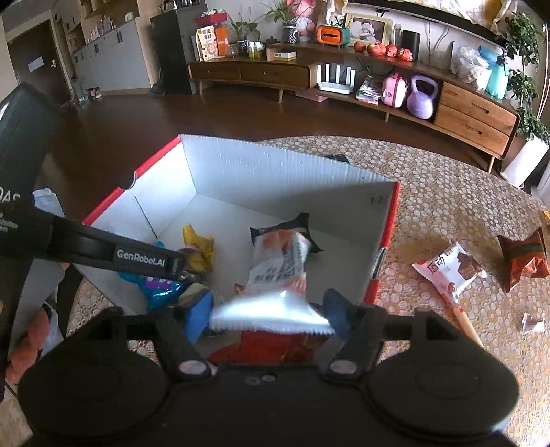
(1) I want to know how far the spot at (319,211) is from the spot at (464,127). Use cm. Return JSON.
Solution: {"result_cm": 145}
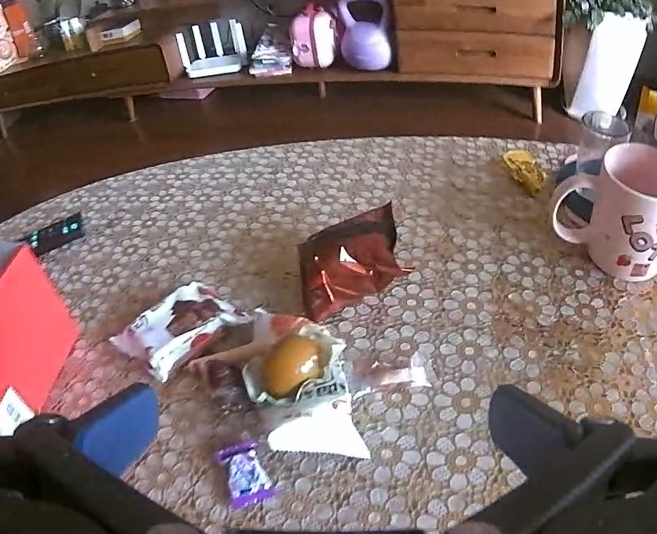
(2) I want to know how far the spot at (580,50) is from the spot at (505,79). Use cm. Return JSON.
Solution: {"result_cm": 27}
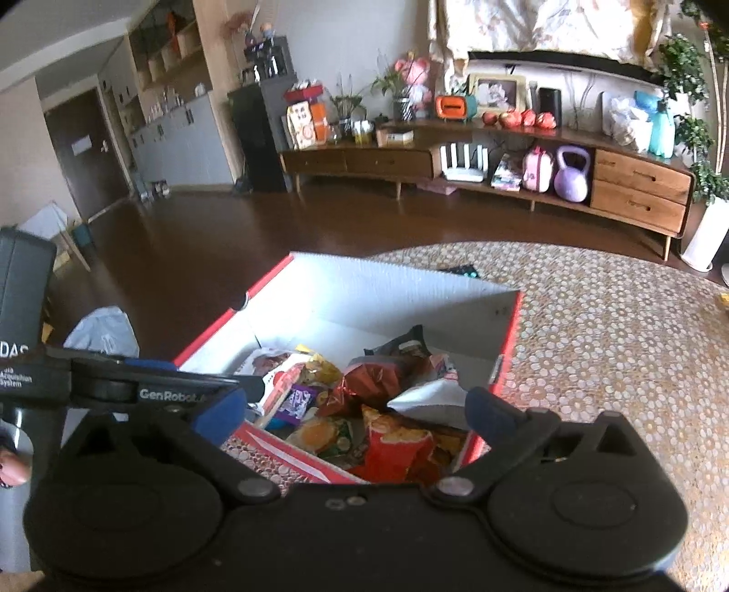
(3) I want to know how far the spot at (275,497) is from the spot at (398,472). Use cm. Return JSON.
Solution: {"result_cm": 20}
